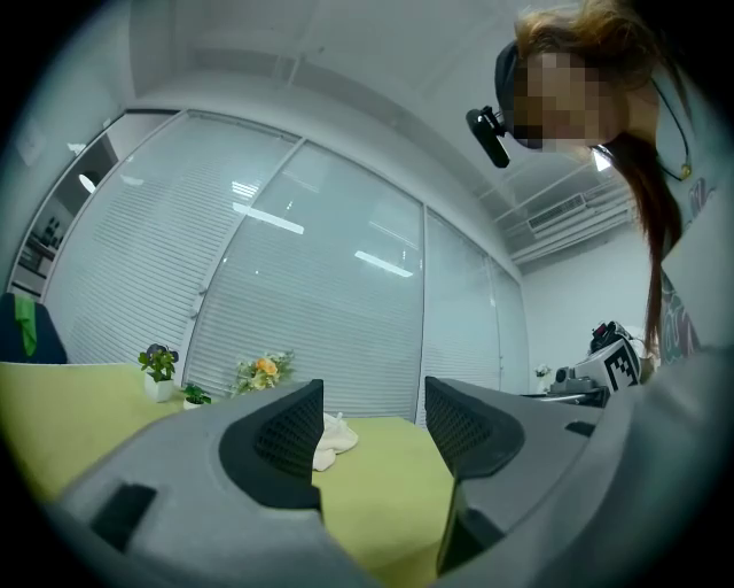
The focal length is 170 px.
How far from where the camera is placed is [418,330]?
3.161 ft

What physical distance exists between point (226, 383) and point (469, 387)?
0.735m

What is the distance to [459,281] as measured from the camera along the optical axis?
130.3 cm

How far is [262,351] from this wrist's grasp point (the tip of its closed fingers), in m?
0.655

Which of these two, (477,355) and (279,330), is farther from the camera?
(477,355)

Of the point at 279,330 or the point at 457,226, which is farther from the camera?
the point at 457,226

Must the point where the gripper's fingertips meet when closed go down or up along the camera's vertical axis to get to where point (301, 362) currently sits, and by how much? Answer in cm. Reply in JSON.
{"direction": "down", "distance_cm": 22.3}

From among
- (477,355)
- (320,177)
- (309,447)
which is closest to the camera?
(309,447)

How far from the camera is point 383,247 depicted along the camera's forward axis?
1003 millimetres

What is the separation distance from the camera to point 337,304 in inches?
30.68

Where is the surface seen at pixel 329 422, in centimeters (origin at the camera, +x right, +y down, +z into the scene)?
(-10.8, 32.2, 36.9)

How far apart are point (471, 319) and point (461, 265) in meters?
0.468

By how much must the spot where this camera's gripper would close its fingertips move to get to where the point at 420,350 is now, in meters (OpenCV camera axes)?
(0.259, 0.269, 0.821)

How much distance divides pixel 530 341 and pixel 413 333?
221.5cm

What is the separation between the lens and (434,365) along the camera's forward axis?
3.100 ft

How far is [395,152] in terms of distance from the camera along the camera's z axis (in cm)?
141.5

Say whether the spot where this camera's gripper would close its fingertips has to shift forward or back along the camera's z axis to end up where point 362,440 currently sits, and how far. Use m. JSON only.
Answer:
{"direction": "forward", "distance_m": 0.341}

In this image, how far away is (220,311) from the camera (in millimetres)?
530

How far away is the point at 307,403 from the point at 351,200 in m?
1.113

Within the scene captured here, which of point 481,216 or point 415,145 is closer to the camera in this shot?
point 415,145

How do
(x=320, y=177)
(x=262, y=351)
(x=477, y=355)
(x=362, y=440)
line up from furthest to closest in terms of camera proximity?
(x=477, y=355), (x=320, y=177), (x=262, y=351), (x=362, y=440)

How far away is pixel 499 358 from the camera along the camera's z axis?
1.370 metres

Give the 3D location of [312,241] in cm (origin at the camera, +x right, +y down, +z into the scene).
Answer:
(-29.2, -25.2, 79.5)

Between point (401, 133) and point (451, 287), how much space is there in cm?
194.4

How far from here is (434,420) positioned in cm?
8.0

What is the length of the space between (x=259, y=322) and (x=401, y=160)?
1.779 meters

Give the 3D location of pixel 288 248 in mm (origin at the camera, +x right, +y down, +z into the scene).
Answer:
(-384, -205, 729)
